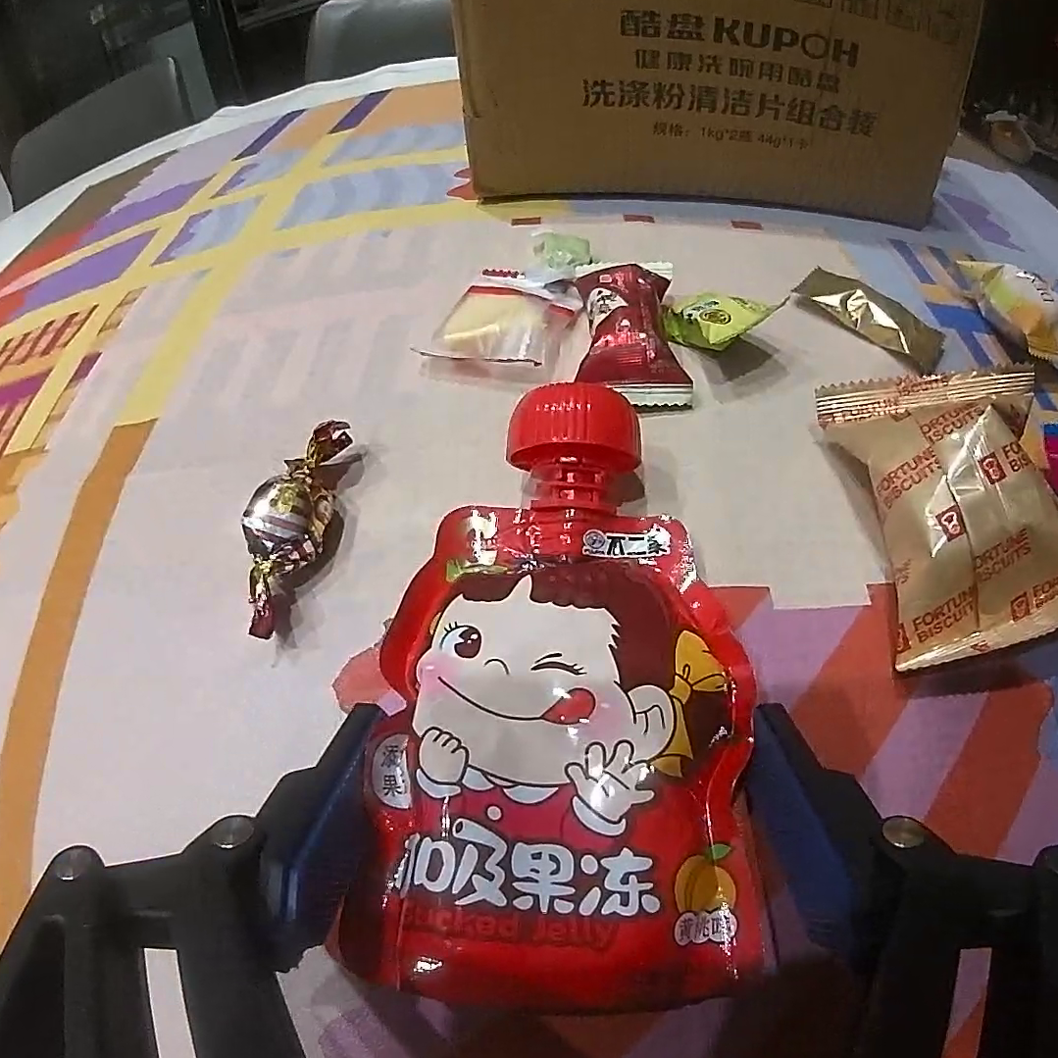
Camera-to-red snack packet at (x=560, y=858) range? 91 mm
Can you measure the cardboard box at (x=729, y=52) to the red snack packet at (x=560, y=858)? 275 mm
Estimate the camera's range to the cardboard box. 174 mm
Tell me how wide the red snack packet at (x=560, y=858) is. 73 mm
